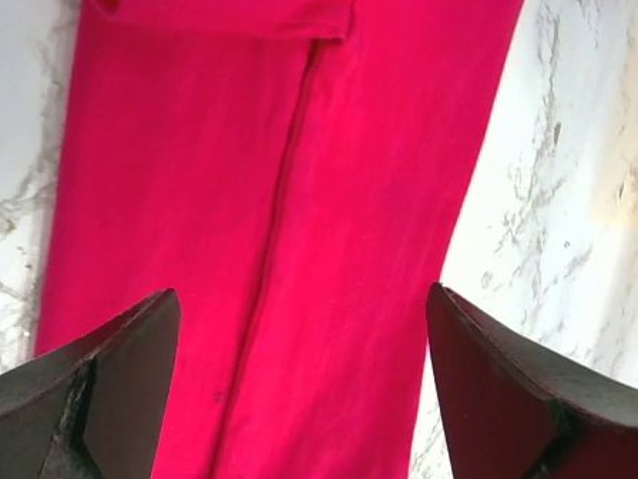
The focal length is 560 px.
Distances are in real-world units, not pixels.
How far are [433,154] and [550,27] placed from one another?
0.121m

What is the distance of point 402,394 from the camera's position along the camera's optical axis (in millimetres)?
330

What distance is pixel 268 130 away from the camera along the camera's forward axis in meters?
0.220

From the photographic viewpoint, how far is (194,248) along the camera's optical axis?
21.7 cm

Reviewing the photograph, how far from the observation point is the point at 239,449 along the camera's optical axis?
25.9cm

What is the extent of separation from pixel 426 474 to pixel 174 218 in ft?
0.926

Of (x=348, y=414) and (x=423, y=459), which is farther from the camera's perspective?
(x=423, y=459)

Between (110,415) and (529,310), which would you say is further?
(529,310)

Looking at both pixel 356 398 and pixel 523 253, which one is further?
pixel 523 253

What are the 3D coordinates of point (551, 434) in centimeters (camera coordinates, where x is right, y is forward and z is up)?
(3.1, 7.5, -2.6)

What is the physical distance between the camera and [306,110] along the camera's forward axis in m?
0.227

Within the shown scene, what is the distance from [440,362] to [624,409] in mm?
66

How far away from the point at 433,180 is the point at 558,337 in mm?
246

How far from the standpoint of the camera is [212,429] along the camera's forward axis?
0.814 feet

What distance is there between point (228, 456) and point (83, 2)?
0.642 ft

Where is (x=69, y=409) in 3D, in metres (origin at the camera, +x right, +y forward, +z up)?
(-0.037, 0.081, -0.025)

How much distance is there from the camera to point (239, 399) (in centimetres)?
25.1

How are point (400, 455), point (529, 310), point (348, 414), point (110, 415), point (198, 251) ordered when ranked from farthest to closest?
1. point (529, 310)
2. point (400, 455)
3. point (348, 414)
4. point (198, 251)
5. point (110, 415)

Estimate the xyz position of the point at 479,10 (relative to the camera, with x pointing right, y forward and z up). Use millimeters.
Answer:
(79, 276, 113)

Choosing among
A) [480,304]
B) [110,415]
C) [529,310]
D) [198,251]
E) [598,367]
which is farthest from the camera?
[598,367]

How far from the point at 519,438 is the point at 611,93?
0.381 m

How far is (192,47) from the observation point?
192 mm

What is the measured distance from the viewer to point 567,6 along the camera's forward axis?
33.1cm
